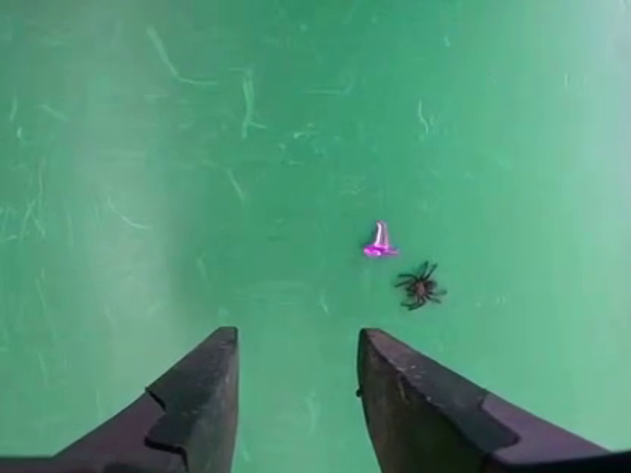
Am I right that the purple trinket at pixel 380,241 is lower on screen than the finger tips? no
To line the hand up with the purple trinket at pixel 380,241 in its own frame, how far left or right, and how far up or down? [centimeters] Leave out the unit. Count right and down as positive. +6.3, +3.7
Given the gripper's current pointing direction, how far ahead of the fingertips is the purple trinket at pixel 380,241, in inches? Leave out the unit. 8.4
